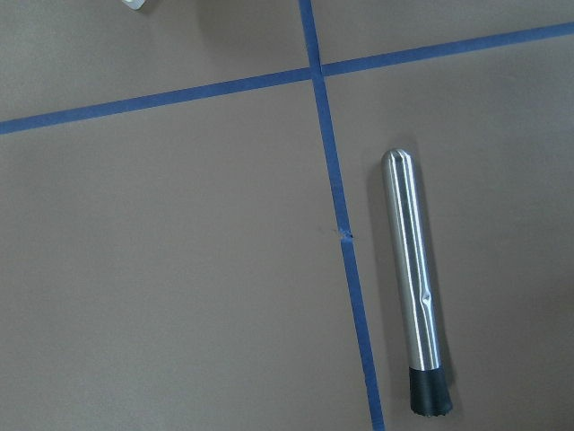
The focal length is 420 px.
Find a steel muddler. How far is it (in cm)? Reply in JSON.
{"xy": [415, 286], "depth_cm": 33.2}
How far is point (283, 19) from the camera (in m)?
0.341
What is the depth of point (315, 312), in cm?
34.8
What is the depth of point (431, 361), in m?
0.330
